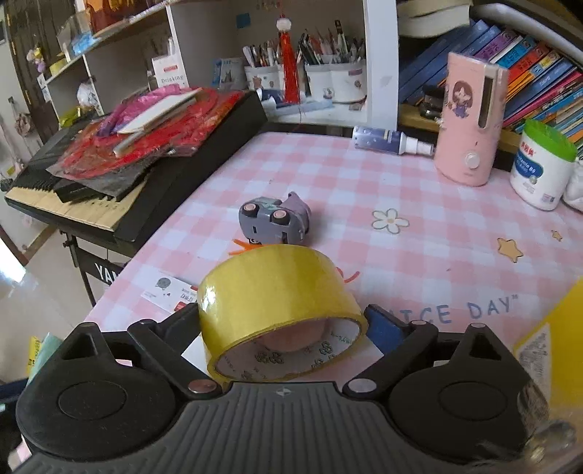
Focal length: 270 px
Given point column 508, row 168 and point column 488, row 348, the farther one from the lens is point column 508, row 168.
